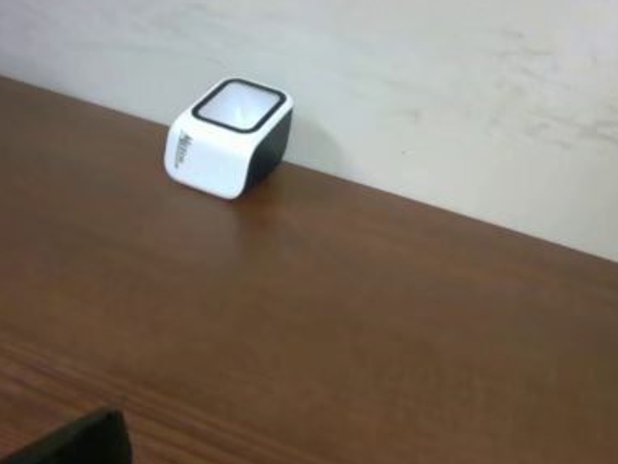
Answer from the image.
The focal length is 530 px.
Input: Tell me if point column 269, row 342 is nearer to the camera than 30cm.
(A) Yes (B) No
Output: B
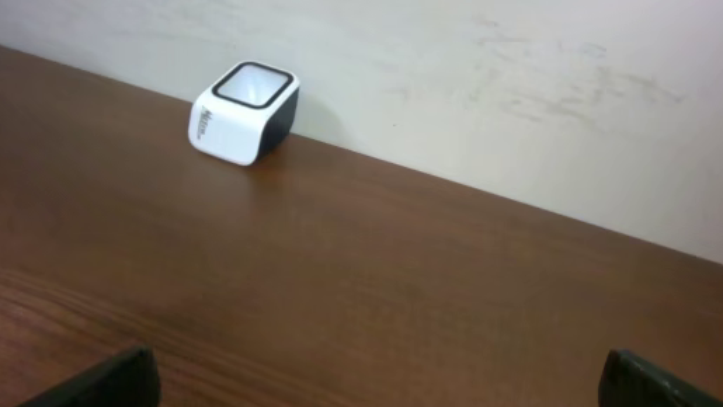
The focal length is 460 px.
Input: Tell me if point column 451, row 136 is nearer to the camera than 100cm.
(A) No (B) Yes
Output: B
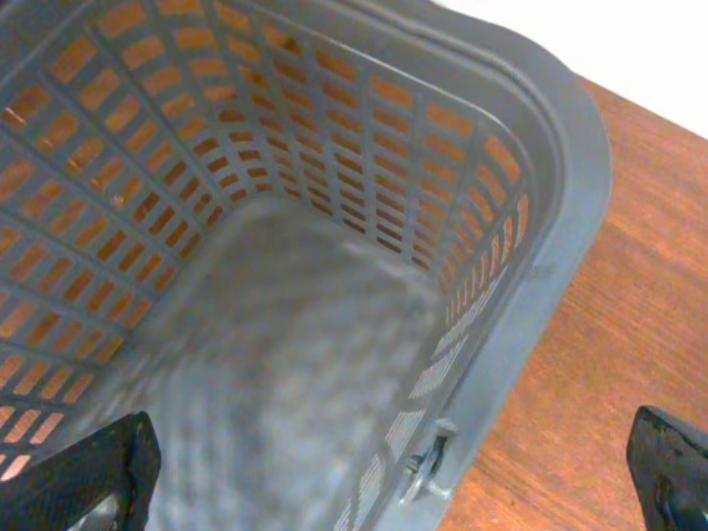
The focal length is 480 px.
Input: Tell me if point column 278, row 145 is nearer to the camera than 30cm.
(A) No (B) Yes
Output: A
